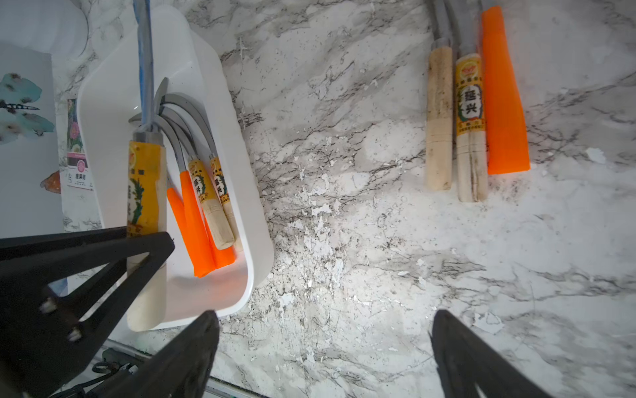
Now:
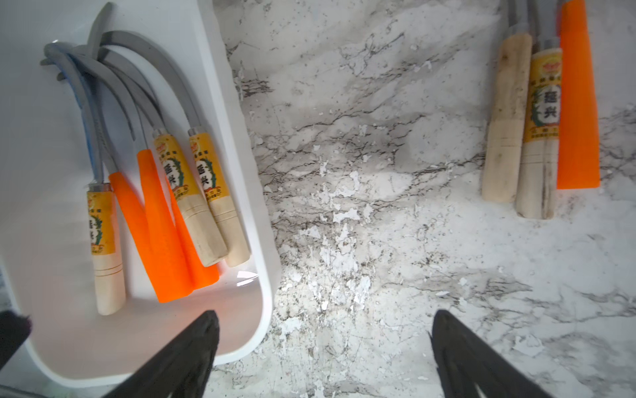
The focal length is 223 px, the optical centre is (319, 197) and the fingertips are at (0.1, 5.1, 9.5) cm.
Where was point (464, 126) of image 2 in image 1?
[409, 128]
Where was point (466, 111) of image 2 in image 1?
[409, 116]
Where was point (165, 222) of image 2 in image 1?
[196, 219]
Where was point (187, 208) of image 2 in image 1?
[207, 208]
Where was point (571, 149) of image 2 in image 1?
[497, 137]
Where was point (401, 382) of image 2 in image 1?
[375, 351]
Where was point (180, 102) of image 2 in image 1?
[204, 136]
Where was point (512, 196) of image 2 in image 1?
[445, 184]
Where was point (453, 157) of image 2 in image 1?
[402, 155]
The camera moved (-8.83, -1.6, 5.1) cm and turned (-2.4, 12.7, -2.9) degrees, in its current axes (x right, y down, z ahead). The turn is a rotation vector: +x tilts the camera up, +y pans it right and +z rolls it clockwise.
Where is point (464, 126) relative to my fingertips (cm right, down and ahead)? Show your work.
Match in image 1: (409, 128)
Lens distortion: small
Without the rotation = (409, 128) rotated by (2.4, -12.7, 2.9) degrees = (360, 126)
Disparity in x = 360 - 464 = -104 px
Pixels from centre = 360 - 319 = 41 px
Depth = (focal length * move right - pixels from centre * move ahead) / disparity = (223 * (-8.83) - 41 * 5.1) / (-104) = (-1969.09 - 209.1) / (-104) = -2178.19 / (-104) = 20.9 cm
Right of the camera ~ 13.6 cm
Down from the camera ~ -6.3 cm
Offset = (right, down, depth) - fingertips = (13.6, -6.3, 20.9) - (0.1, 5.1, 9.5) = (13.5, -11.4, 11.4) cm
Between the fingers? no
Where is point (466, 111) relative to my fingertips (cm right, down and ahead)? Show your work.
Match in image 1: (409, 116)
Lens distortion: small
Without the rotation = (409, 116) rotated by (2.4, -12.7, 2.9) degrees = (360, 114)
Disparity in x = 360 - 466 = -106 px
Pixels from centre = 360 - 319 = 41 px
Depth = (focal length * move right - pixels from centre * move ahead) / disparity = (223 * (-8.83) - 41 * 5.1) / (-106) = (-1969.09 - 209.1) / (-106) = -2178.19 / (-106) = 20.5 cm
Right of the camera ~ 13.5 cm
Down from the camera ~ -7.4 cm
Offset = (right, down, depth) - fingertips = (13.5, -7.4, 20.5) - (0.1, 5.1, 9.5) = (13.4, -12.5, 11.0) cm
Between the fingers? no
